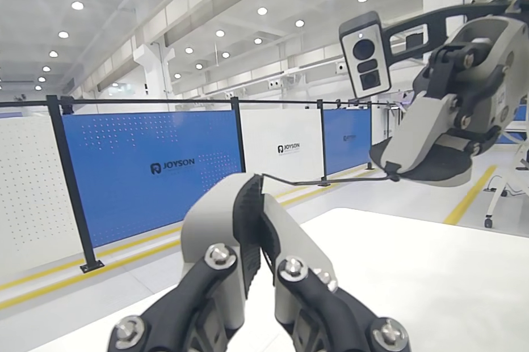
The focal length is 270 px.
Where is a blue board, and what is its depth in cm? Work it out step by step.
Location: (142, 169)
Endpoints: (77, 182), (238, 147)
Size in the image = sqrt((238 - 77)^2 + (182 - 147)^2) = 165 px
Real size ≈ 135.2 cm
Distance = focal length * real size / size in the image = 270 * 135.2 / 165 = 221.2 cm
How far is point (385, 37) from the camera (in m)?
0.22
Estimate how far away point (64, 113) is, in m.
1.69
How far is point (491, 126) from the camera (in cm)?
17.0
